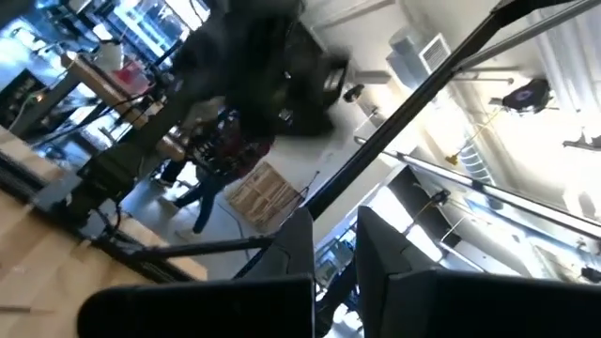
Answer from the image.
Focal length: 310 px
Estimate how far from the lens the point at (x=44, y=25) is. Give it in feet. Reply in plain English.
It's 10.8 feet away.
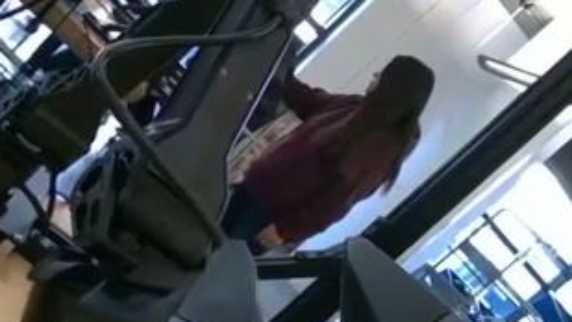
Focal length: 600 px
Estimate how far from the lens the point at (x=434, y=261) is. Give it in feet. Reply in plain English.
It's 15.4 feet away.
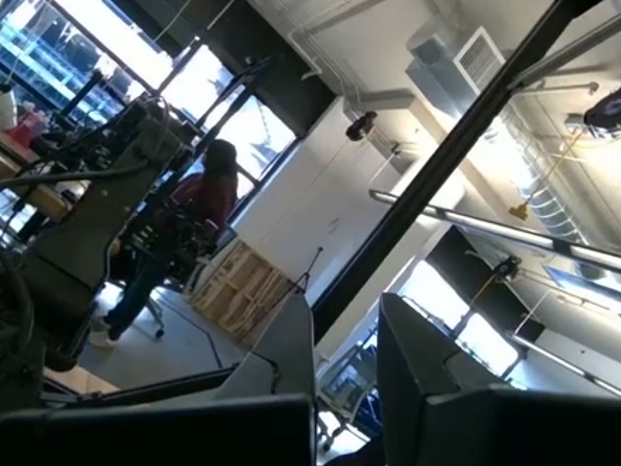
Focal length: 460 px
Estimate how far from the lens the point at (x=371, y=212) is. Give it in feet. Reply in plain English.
It's 16.5 feet away.
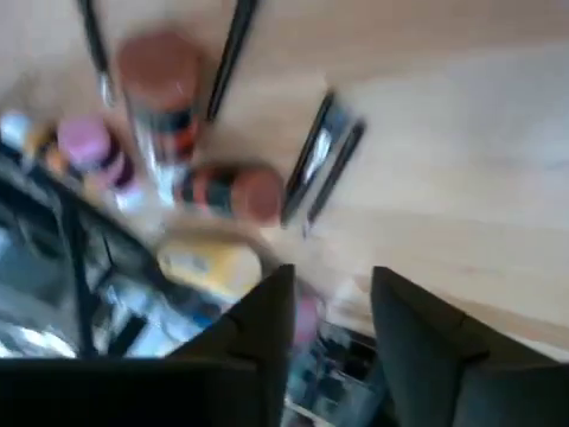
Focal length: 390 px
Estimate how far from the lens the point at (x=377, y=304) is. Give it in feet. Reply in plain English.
It's 0.3 feet away.
